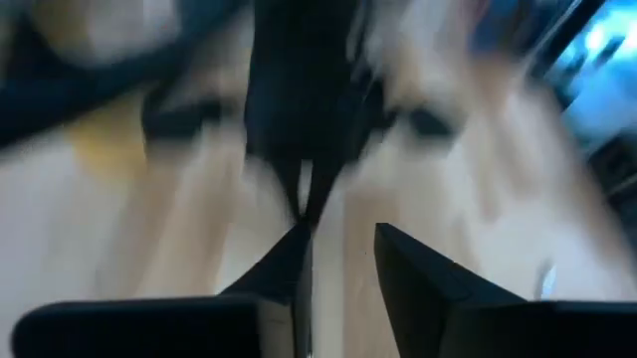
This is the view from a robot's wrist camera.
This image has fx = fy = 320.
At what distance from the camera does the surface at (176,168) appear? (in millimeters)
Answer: approximately 271 mm
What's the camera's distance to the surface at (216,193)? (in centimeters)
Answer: approximately 26.1 cm
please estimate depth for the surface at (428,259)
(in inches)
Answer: approximately 3.0 in
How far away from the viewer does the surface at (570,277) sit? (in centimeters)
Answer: approximately 24.3 cm
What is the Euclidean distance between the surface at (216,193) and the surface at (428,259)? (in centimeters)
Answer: approximately 21.5 cm
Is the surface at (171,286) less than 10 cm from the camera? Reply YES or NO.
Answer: NO
